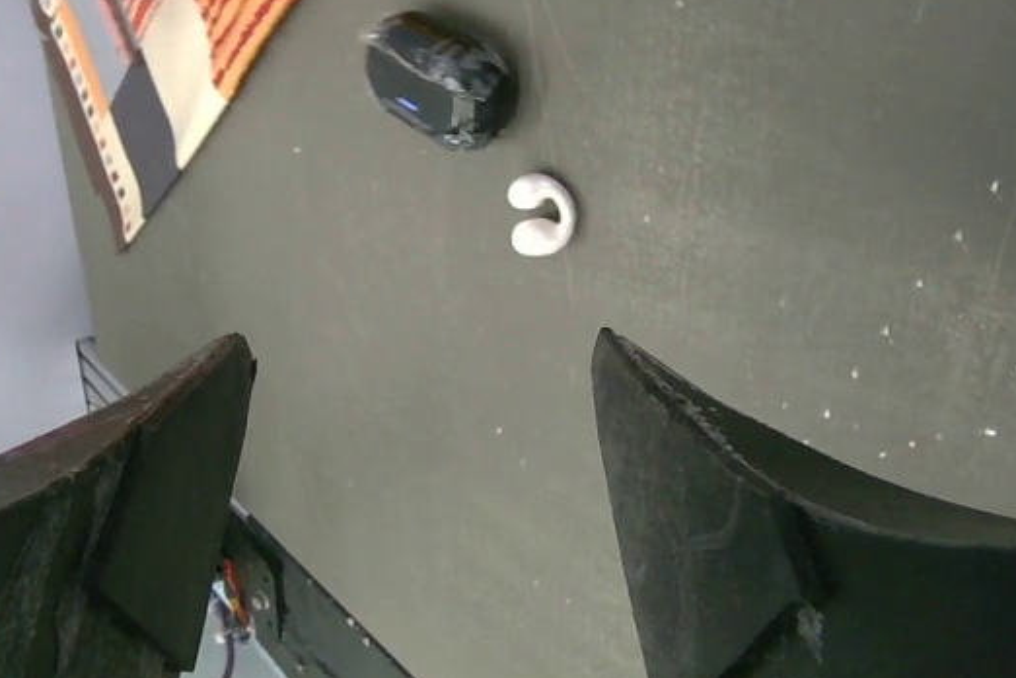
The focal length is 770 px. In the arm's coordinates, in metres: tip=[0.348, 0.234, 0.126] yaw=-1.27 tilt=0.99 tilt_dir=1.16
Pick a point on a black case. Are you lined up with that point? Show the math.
Black case: at (440, 82)
Where the gripper would land if lowered vertically: (717, 241)
Gap right in the image ≈ -0.090 m
Gap up in the image ≈ 0.040 m
Image right, in the arm's axes = (cos(yaw), sin(yaw)) = (cos(-1.27), sin(-1.27)) = (0.296, -0.955)
Image up, in the arm's axes = (-sin(yaw), cos(yaw)) = (0.955, 0.296)
Move = gap right × image right + gap up × image up = -0.090 × (0.296, -0.955) + 0.040 × (0.955, 0.296) = (0.012, 0.098) m
New position = tip + move = (0.348, 0.234) + (0.012, 0.098) = (0.360, 0.332) m
Length of the move = √(0.012² + 0.098²) = 0.099 m
Lined up (within 0.02 m)? 0.099 ≥ 0.02, so no
